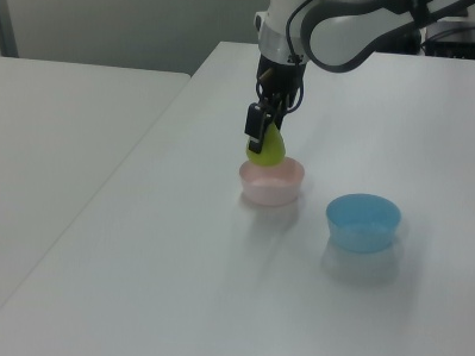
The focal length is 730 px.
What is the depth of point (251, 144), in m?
1.22
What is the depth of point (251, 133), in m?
1.19
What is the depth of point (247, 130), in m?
1.19
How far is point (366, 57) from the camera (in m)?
0.97
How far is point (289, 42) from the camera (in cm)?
108.2
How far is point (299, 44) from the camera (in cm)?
108.5
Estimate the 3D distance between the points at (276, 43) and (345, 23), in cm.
16.4
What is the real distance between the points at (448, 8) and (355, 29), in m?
0.11
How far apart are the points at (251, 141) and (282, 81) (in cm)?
12.3
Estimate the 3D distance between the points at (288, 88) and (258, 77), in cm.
5.1
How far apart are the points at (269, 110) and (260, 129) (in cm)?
3.6
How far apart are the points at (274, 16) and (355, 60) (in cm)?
16.7
